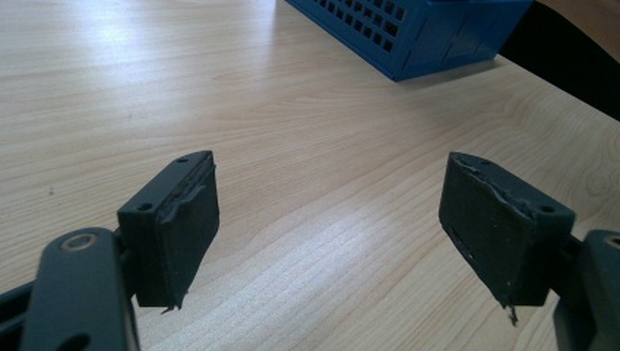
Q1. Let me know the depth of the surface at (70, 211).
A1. I'd say 7.0 in.

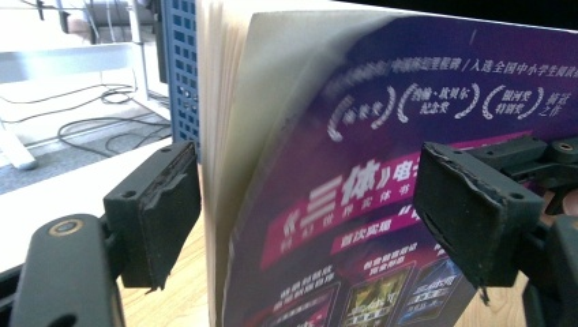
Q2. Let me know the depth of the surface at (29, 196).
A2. I'd say 13.5 in.

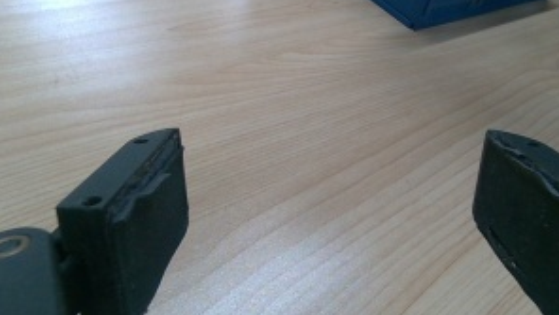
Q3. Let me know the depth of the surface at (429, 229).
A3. I'd say 8.3 in.

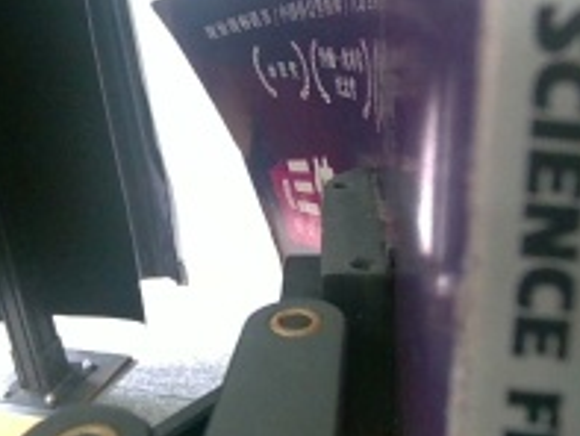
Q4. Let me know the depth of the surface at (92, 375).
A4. I'd say 66.7 in.

